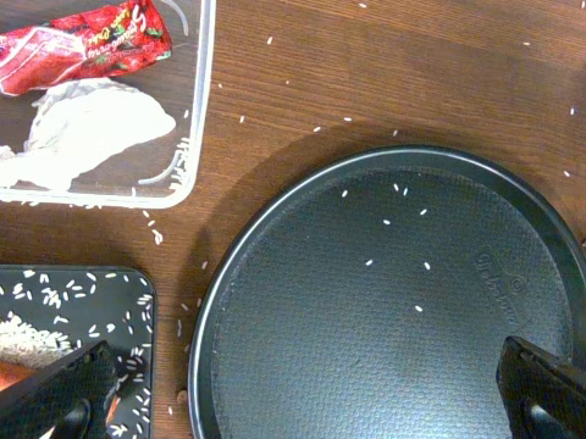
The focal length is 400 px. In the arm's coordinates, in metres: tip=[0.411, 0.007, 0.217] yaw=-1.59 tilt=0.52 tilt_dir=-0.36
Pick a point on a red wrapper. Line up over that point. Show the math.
Red wrapper: pixel (106, 42)
Where the gripper would land: (255, 270)
Offset right in the image ~ -0.110 m
Offset up in the image ~ 0.166 m
Image right, in the arm's axes = (cos(yaw), sin(yaw)) = (cos(-1.59), sin(-1.59)) = (-0.019, -1.000)
Image up, in the arm's axes = (-sin(yaw), cos(yaw)) = (1.000, -0.019)
Move = offset right * image right + offset up * image up = -0.110 * (-0.019, -1.000) + 0.166 * (1.000, -0.019) = (0.168, 0.107) m
New position = tip + move = (0.411, 0.007) + (0.168, 0.107) = (0.579, 0.114) m
Length of the move = sqrt(0.168**2 + 0.107**2) = 0.199 m
Lined up already (within 0.02 m)? 0.199 >= 0.02, so no
